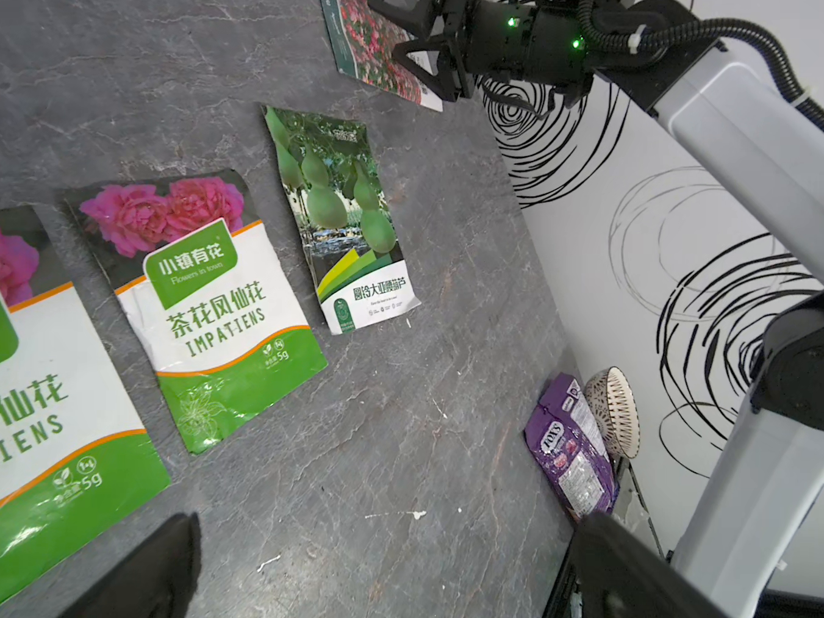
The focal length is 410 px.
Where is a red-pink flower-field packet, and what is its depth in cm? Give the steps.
Position in the image: (176, 235)
Opposite edges: (131, 324), (274, 253)
Span in pixels = sqrt((274 - 131)^2 + (324 - 253)^2) = 160 px
Physical span: about 9.9 cm
Distance = focal length * physical span / span in pixels = 410 * 9.9 / 160 = 25.4 cm
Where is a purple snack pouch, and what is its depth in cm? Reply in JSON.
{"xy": [566, 449], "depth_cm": 49.5}
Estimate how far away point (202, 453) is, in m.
0.23
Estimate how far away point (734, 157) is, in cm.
29.8
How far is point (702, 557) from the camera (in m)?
0.36
